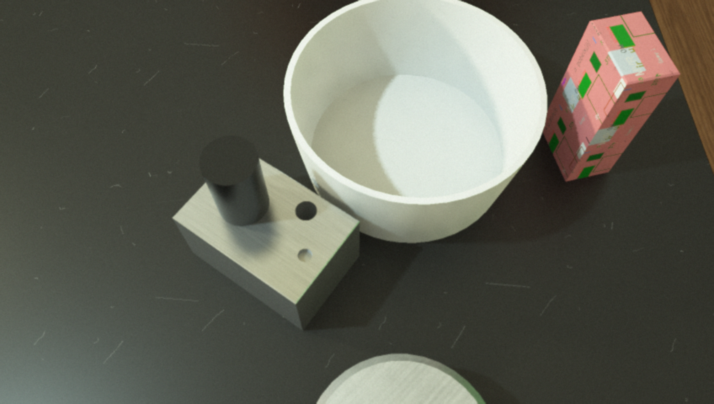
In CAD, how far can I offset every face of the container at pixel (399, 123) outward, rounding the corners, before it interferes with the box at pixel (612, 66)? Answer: About 1.8 cm.
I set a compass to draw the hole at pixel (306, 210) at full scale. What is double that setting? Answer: About 1.1 cm.
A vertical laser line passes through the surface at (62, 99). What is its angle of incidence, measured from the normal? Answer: About 0 deg.
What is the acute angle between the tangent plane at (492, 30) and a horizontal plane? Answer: About 84 deg.
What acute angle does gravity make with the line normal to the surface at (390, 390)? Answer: About 0 deg.
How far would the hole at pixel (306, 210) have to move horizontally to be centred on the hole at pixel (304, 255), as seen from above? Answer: About 2.3 cm.
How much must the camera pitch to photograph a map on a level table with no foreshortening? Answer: About 28 deg.
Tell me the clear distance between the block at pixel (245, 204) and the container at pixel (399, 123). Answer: About 0.6 cm.
